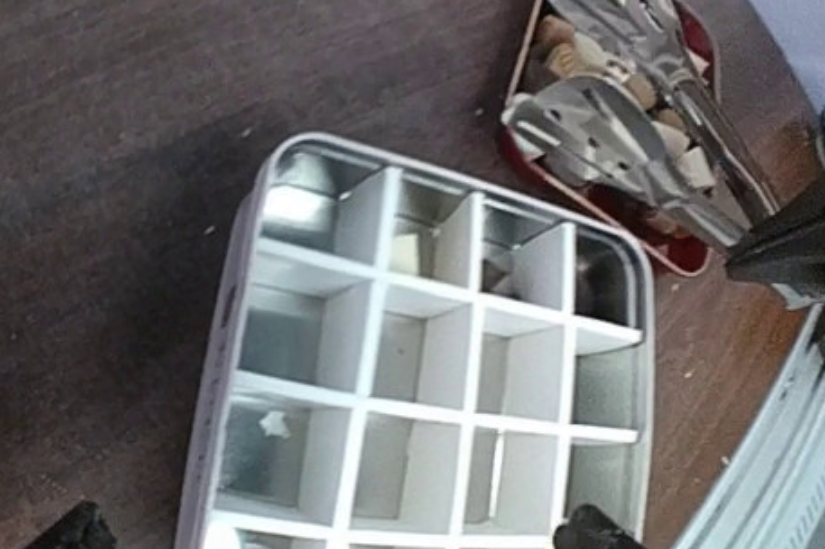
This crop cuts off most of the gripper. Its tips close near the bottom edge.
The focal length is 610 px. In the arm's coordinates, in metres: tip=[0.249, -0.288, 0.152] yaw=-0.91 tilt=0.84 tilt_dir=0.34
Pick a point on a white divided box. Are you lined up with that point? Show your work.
White divided box: at (428, 378)
Going straight down, the gripper lands at: (217, 487)
Gap right in the image ≈ 0.086 m
Gap up in the image ≈ 0.045 m
Image right, in the arm's axes = (cos(yaw), sin(yaw)) = (cos(-0.91), sin(-0.91)) = (0.614, -0.790)
Image up, in the arm's axes = (-sin(yaw), cos(yaw)) = (0.790, 0.614)
Move = gap right · image right + gap up · image up = 0.086 · (0.614, -0.790) + 0.045 · (0.790, 0.614) = (0.088, -0.040) m
Goal = tip + move = (0.249, -0.288) + (0.088, -0.040) = (0.337, -0.328) m
Distance to move = √(0.088² + (-0.040)²) = 0.097 m
Lined up (within 0.02 m)? 0.097 ≥ 0.02, so no
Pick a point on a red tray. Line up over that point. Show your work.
Red tray: at (685, 255)
Going straight down, the gripper lands at: (217, 487)
Gap right in the image ≈ 0.272 m
Gap up in the image ≈ 0.120 m
Image right, in the arm's axes = (cos(yaw), sin(yaw)) = (cos(-0.91), sin(-0.91)) = (0.614, -0.790)
Image up, in the arm's axes = (-sin(yaw), cos(yaw)) = (0.790, 0.614)
Move = gap right · image right + gap up · image up = 0.272 · (0.614, -0.790) + 0.120 · (0.790, 0.614) = (0.262, -0.141) m
Goal = tip + move = (0.249, -0.288) + (0.262, -0.141) = (0.511, -0.429) m
Distance to move = √(0.262² + (-0.141)²) = 0.298 m
Lined up already (within 0.02 m)? 0.298 ≥ 0.02, so no
